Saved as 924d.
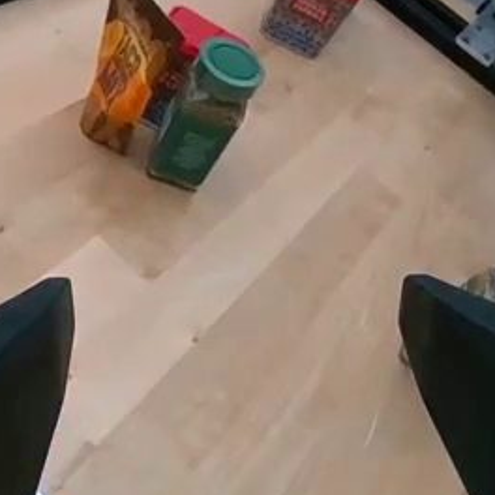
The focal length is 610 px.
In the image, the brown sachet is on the left.
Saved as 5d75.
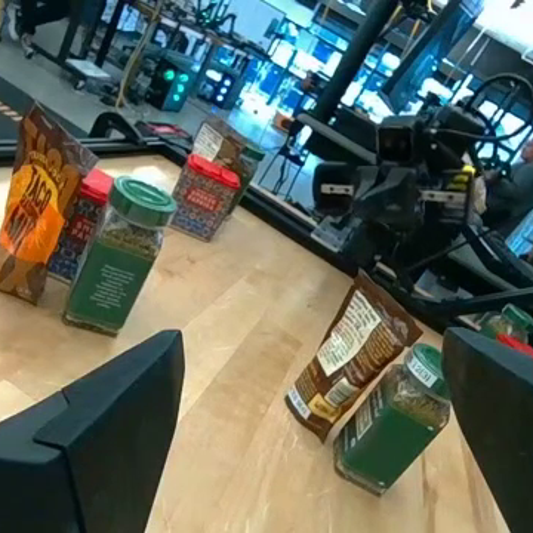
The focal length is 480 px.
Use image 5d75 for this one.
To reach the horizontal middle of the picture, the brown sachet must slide left.
